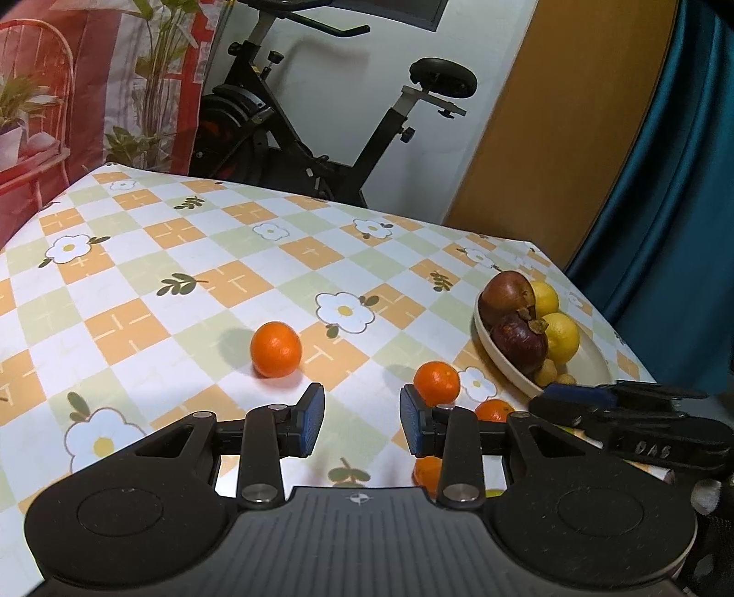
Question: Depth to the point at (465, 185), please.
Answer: ~69.0 cm

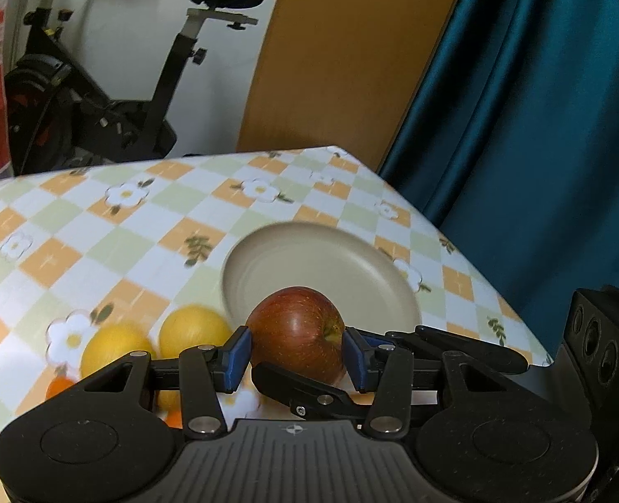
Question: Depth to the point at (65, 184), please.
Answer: ~31.0 cm

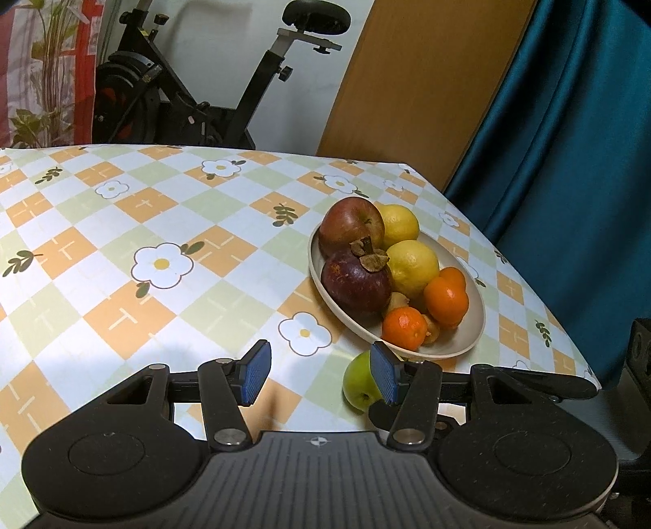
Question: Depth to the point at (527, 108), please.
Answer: ~48.9 cm

